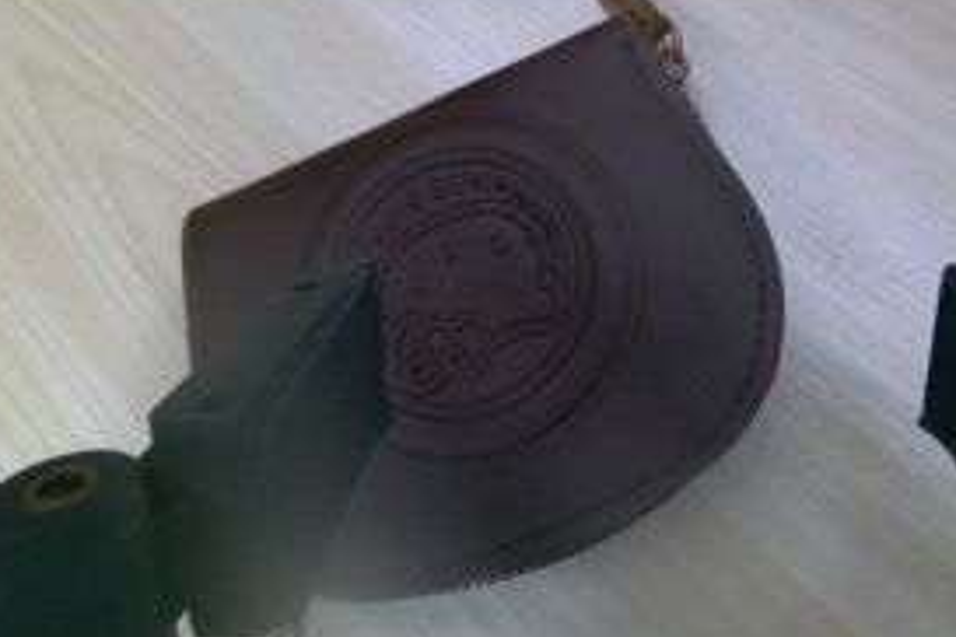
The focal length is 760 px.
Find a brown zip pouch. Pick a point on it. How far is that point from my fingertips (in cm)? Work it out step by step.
Where the fingertips would meet: at (647, 302), depth ≈ 11.2 cm
Brown zip pouch: at (544, 208), depth ≈ 13.6 cm
Forward = object depth - fingertip depth = 13.6 - 11.2 = 2.4 cm
Right of the fingertips ≈ -1.6 cm
Down from the fingertips ≈ -1.5 cm
Straight-line distance = sqrt(forward^2 + right^2 + down^2) = sqrt(2.4^2 + (-1.6)^2 + (-1.5)^2) = 3.3 cm
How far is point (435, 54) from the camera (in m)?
0.177
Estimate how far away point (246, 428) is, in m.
0.065
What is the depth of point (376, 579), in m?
0.129
